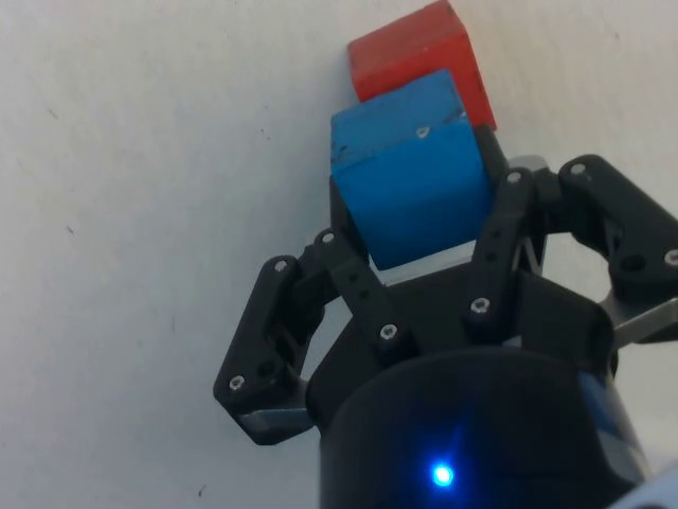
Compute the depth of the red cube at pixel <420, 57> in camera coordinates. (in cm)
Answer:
Approx. 26.1 cm.
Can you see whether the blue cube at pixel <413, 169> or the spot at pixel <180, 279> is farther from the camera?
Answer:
The spot at pixel <180, 279>.
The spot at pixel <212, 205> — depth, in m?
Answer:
Approx. 0.357 m.
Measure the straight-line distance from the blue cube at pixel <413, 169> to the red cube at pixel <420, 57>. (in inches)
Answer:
Approx. 3.2 in.
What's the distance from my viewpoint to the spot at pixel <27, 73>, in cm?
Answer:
Approx. 31.2 cm.
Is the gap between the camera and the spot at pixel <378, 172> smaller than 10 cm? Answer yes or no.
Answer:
No.
